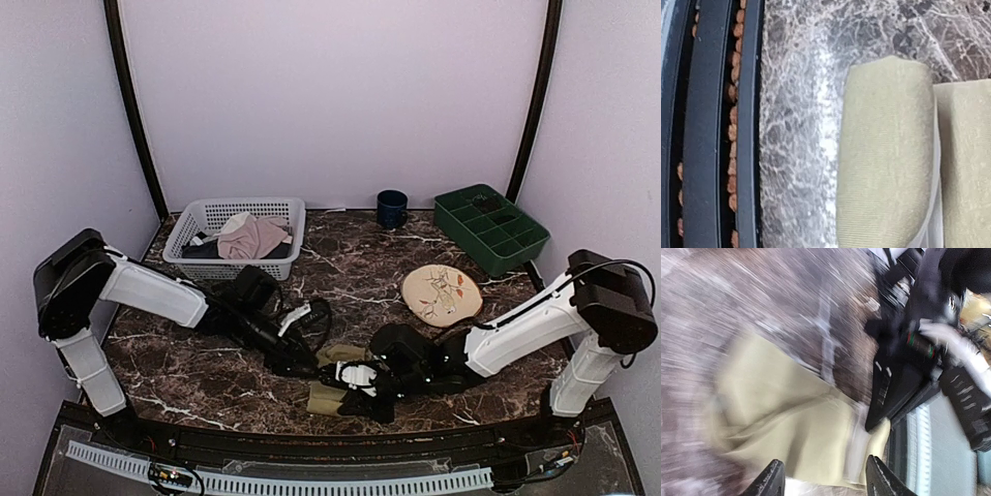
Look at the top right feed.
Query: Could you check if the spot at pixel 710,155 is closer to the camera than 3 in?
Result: no
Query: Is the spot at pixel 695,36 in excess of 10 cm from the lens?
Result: yes
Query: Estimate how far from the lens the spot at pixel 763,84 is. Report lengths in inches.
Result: 5.6 in or so.
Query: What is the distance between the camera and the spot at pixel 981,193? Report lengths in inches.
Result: The spot at pixel 981,193 sits about 3.9 in away.
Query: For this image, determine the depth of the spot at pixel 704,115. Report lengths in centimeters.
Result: 14.7 cm.
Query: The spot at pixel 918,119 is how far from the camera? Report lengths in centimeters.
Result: About 8.6 cm from the camera.
